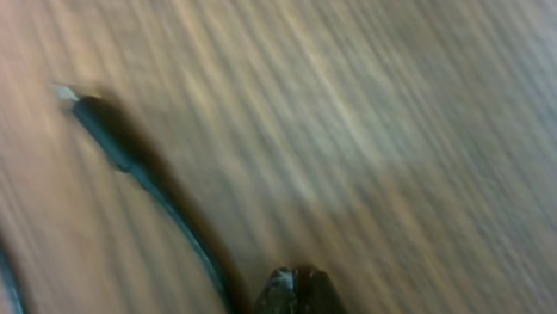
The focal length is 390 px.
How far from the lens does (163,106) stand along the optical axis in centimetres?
11.4

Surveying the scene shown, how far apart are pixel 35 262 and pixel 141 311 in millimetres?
44

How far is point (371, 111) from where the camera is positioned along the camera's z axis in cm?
9.3

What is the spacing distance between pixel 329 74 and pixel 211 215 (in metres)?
0.05

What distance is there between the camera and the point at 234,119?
0.11 m

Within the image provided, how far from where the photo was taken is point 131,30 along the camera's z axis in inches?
4.56

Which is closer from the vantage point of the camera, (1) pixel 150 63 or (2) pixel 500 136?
(2) pixel 500 136

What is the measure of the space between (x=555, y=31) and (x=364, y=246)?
65mm

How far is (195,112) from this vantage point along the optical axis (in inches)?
4.34

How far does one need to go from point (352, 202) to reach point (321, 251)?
15 mm

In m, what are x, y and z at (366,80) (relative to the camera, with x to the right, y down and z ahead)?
(0.022, -0.019, 0.093)

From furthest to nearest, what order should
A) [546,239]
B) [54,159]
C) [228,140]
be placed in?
[54,159], [228,140], [546,239]

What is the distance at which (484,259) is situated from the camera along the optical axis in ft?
0.28

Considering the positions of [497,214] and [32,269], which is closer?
[497,214]

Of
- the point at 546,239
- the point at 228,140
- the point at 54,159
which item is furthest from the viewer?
the point at 54,159

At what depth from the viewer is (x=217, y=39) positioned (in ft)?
0.35

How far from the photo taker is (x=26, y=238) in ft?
0.45

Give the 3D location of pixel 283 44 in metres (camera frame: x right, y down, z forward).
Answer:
(0.001, -0.029, 0.100)

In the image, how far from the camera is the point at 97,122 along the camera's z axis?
0.385ft

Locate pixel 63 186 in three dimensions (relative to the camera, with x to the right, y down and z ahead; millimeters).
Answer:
(-68, 9, 129)

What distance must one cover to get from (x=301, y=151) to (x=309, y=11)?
0.04 meters

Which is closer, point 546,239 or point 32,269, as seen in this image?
point 546,239

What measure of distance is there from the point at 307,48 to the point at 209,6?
0.03 m
